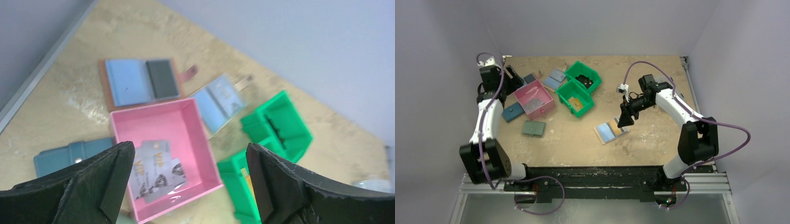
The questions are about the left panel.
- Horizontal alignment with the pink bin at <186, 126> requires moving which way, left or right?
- Left
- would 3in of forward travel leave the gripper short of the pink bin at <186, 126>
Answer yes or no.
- Yes
